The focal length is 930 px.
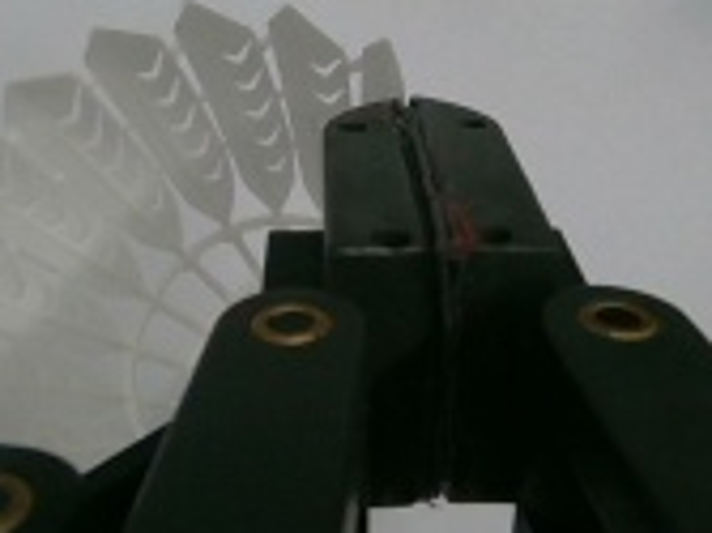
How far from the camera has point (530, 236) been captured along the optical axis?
0.093 metres

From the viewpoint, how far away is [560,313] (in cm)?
8.2

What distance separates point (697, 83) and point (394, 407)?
189 millimetres

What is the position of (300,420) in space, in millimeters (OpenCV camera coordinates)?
(-4, 11, 68)

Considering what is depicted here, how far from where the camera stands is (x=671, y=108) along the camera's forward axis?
24.0 cm

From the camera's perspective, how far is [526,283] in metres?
0.090

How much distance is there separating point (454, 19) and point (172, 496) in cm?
18.8

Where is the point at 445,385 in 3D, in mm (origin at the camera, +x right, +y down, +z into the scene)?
(9, 11, 90)

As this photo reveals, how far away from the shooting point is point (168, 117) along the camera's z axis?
16.5cm

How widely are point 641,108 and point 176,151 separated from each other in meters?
0.129

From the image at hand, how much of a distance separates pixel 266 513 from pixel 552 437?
1.19 inches

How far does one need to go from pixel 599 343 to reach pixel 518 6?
176 millimetres

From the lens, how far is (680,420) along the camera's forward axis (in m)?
0.068

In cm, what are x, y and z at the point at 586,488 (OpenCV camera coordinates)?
(1.8, 1.7, 7.2)

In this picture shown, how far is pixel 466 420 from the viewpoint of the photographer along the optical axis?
0.091 metres

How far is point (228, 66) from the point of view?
0.541 feet

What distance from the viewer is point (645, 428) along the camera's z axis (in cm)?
6.7
